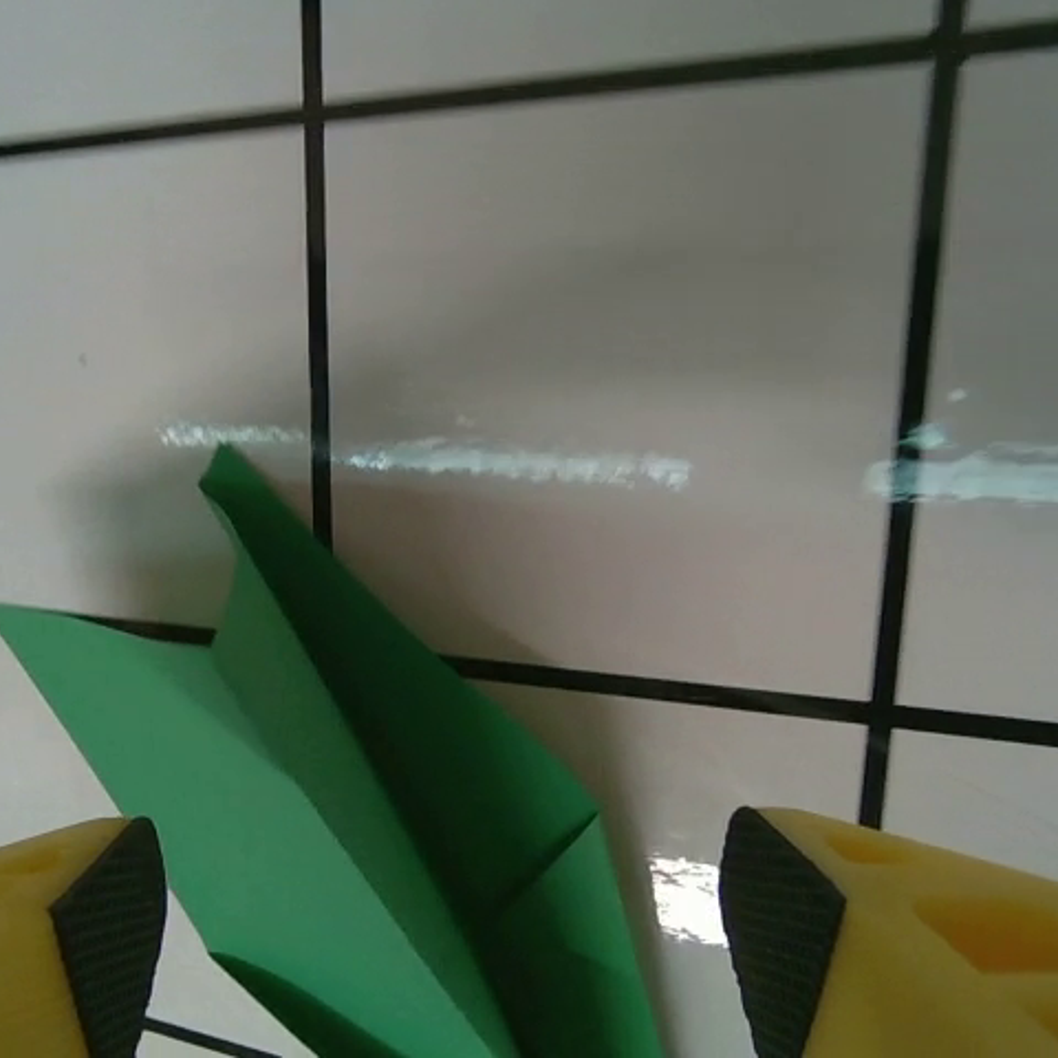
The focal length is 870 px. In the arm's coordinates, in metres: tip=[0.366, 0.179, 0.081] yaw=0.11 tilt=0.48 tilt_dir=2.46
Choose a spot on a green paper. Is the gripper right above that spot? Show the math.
Green paper: at (386, 858)
Going straight down, the gripper lands at: (572, 679)
Gap right in the image ≈ -0.034 m
Gap up in the image ≈ -0.035 m
Image right, in the arm's axes = (cos(yaw), sin(yaw)) = (cos(0.11), sin(0.11)) = (0.994, 0.110)
Image up, in the arm's axes = (-sin(yaw), cos(yaw)) = (-0.110, 0.994)
Move = gap right × image right + gap up × image up = -0.034 × (0.994, 0.110) + (-0.035) × (-0.110, 0.994) = (-0.030, -0.039) m
Target = tip + move = (0.366, 0.179) + (-0.030, -0.039) = (0.336, 0.140) m
Length of the move = √((-0.030)² + (-0.039)²) = 0.049 m
Lined up (within 0.02 m)? 0.049 ≥ 0.02, so no
